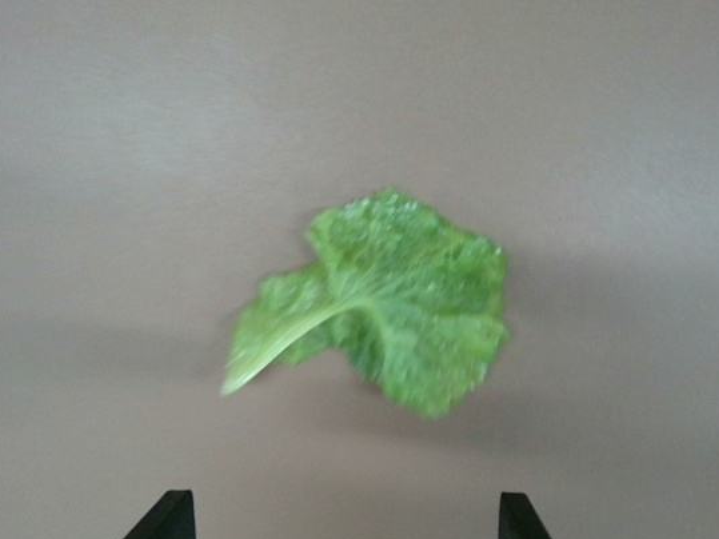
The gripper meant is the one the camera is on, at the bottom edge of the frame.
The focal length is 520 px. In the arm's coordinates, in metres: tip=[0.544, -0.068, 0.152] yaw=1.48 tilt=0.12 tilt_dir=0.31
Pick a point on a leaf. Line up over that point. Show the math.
Leaf: at (399, 292)
Where the gripper would land: (349, 374)
Offset right in the image ≈ 0.031 m
Offset up in the image ≈ 0.052 m
Image right, in the arm's axes = (cos(yaw), sin(yaw)) = (cos(1.48), sin(1.48)) = (0.091, 0.996)
Image up, in the arm's axes = (-sin(yaw), cos(yaw)) = (-0.996, 0.091)
Move = offset right * image right + offset up * image up = 0.031 * (0.091, 0.996) + 0.052 * (-0.996, 0.091) = (-0.049, 0.036) m
Target = tip + move = (0.544, -0.068) + (-0.049, 0.036) = (0.495, -0.032) m
Length of the move = sqrt((-0.049)^2 + 0.036^2) = 0.061 m
Lined up before the move (within 0.02 m)? 0.061 >= 0.02, so no
